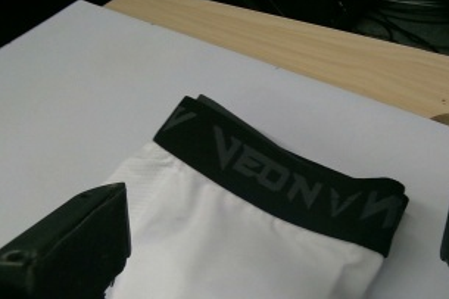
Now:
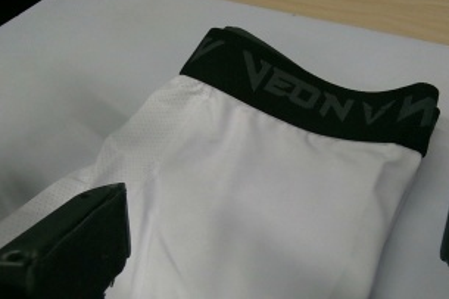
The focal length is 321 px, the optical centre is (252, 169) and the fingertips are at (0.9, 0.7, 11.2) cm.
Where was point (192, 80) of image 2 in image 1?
[162, 151]
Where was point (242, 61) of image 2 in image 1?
[212, 137]
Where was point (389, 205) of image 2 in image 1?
out of view
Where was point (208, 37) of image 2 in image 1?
[181, 106]
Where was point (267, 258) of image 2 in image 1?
out of view
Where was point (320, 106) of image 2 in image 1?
[288, 189]
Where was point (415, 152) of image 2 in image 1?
[377, 254]
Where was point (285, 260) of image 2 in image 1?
out of view
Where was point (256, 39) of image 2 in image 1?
[228, 112]
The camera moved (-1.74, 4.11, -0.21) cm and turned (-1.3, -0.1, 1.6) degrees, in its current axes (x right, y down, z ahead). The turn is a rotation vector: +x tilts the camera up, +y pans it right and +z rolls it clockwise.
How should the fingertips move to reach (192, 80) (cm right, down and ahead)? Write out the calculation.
Same point in image 1: (162, 151)
Lens distortion: small
Without the rotation = (162, 151) rotated by (1.3, 0.1, -1.6) degrees = (162, 146)
Shift in y = 146 − 80 = 66 px
Pixels from centre = 146 − 169 = -23 px
Depth = (focal length × move down − pixels from centre × move ahead) ÷ shift = (321 × 4.11 − (-23) × (-0.21)) ÷ 66 = (1319.31 − 4.83) ÷ 66 = 1314.48 ÷ 66 = 19.9 cm
Right of the camera = (x − centre x) × depth ÷ focal length = (192 − 252) × 19.9 ÷ 321 = -3.7 cm
Down from the camera = (y − centre y) × depth ÷ focal length = (80 − 169) × 19.9 ÷ 321 = -5.5 cm
Offset = (right, down, depth) − fingertips = (-3.7, -5.5, 19.9) − (0.9, 0.7, 11.2) = (-4.6, -6.2, 8.7) cm
Between the fingers? no
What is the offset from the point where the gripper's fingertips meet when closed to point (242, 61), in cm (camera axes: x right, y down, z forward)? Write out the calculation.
Same point in image 1: (212, 137)
Lens distortion: small
Without the rotation = (212, 137) rotated by (1.3, 0.1, -1.6) degrees = (211, 131)
Shift in y = 131 − 61 = 70 px
Pixels from centre = 131 − 169 = -38 px
Depth = (focal length × move down − pixels from centre × move ahead) ÷ shift = (321 × 4.11 − (-38) × (-0.21)) ÷ 70 = (1319.31 − 7.98) ÷ 70 = 1311.33 ÷ 70 = 18.7 cm
Right of the camera = (x − centre x) × depth ÷ focal length = (242 − 252) × 18.7 ÷ 321 = -0.6 cm
Down from the camera = (y − centre y) × depth ÷ focal length = (61 − 169) × 18.7 ÷ 321 = -6.3 cm
Offset = (right, down, depth) − fingertips = (-0.6, -6.3, 18.7) − (0.9, 0.7, 11.2) = (-1.5, -7.0, 7.5) cm
Between the fingers? no
